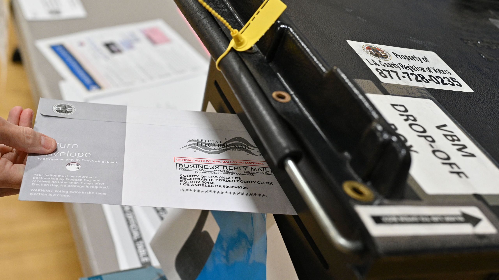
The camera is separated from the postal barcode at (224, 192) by 0.512 meters.
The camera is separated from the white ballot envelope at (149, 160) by 0.519 meters.
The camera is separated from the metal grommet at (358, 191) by 0.399 meters.
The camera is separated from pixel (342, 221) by 0.396 meters.
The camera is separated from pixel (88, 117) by 0.542 meters.
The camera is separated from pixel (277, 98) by 0.466 meters.
